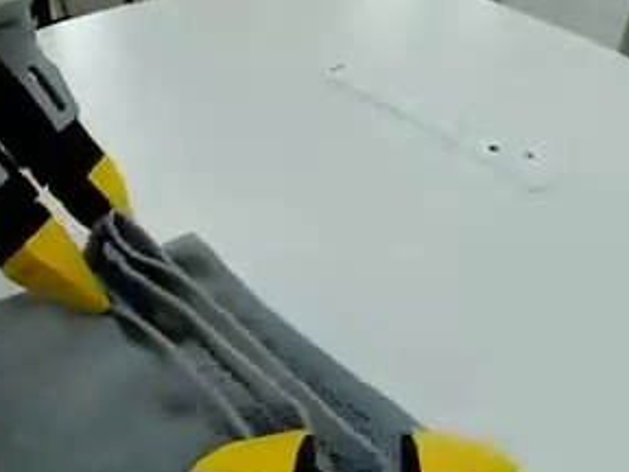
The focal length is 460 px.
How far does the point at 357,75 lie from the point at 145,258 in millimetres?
348

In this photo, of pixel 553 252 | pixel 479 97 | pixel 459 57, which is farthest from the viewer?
pixel 459 57

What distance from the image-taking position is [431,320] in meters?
0.232

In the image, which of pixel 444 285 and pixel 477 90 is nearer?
pixel 444 285

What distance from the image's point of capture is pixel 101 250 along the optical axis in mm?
192

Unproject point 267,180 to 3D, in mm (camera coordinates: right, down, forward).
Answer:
(-33, -39, 318)

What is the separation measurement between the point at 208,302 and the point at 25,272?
7.7 cm

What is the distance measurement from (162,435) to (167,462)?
0.010 meters

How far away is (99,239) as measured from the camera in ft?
0.634

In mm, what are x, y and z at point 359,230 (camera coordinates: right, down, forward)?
(27, -3, 282)

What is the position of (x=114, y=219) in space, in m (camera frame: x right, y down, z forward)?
(-0.091, -0.007, 0.197)

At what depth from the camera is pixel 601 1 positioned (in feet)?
6.057

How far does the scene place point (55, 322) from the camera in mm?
169

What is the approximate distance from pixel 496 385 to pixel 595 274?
12.0 cm

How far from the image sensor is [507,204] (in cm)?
31.0

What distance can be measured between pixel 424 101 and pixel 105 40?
1.456 feet

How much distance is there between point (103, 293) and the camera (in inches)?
7.08

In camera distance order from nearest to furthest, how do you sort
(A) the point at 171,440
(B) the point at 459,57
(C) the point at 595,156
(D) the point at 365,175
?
(A) the point at 171,440 < (D) the point at 365,175 < (C) the point at 595,156 < (B) the point at 459,57

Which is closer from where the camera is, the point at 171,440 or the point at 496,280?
the point at 171,440

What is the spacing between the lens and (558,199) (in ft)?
1.043

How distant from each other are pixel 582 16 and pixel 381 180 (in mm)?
2428

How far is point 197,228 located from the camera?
0.913 feet

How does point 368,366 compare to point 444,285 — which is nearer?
point 368,366
